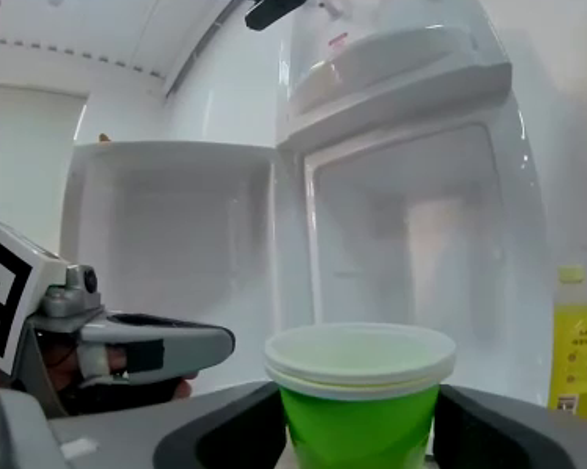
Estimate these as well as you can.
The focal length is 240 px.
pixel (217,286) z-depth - 32.5cm.
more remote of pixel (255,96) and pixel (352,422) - Pixel (255,96).
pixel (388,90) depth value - 22.2cm.
